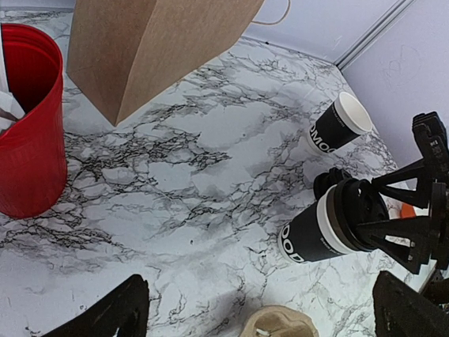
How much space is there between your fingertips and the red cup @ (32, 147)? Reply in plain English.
The red cup @ (32, 147) is 0.167 m away.
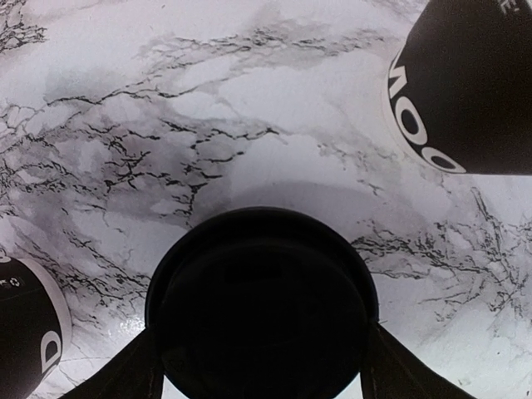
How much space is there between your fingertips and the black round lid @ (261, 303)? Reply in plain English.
The black round lid @ (261, 303) is 0.020 m away.
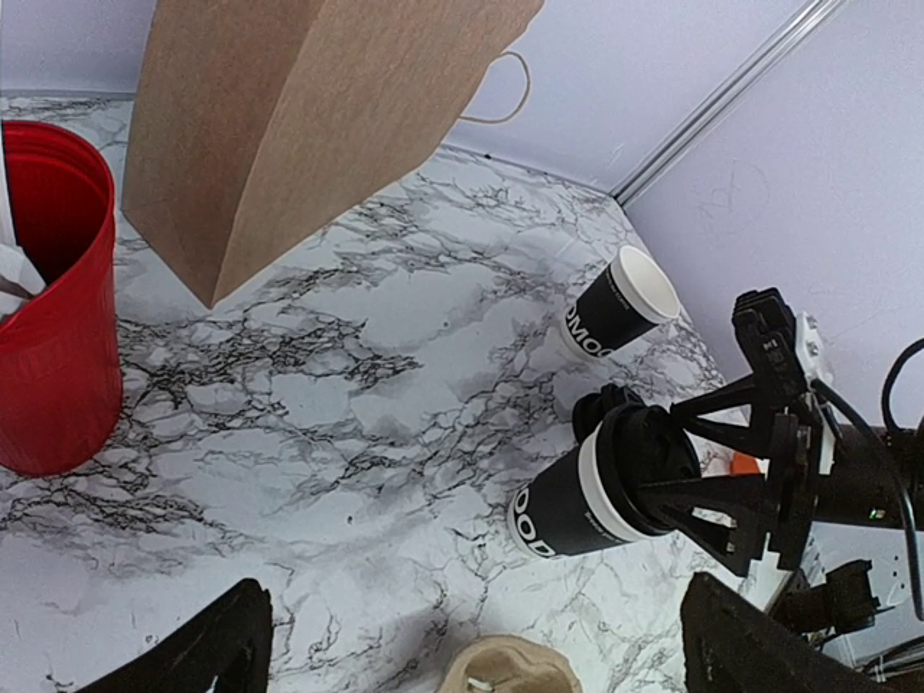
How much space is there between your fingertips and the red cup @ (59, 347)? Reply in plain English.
The red cup @ (59, 347) is 0.167 m away.
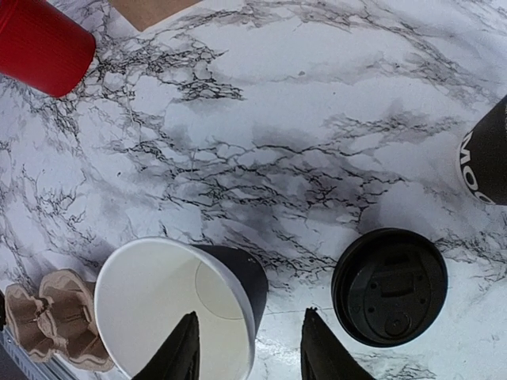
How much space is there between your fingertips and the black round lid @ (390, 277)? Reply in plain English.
The black round lid @ (390, 277) is 0.113 m away.
